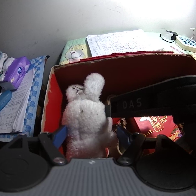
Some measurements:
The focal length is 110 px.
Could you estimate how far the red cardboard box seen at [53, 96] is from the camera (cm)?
16.0 centimeters
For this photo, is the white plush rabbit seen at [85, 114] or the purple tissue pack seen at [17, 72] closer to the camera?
The white plush rabbit
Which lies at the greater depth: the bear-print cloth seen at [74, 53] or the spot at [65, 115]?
The bear-print cloth seen at [74, 53]
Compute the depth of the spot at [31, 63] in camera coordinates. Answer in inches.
18.1 inches
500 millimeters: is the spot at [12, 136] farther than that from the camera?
No
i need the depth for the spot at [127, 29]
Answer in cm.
48.0 centimeters
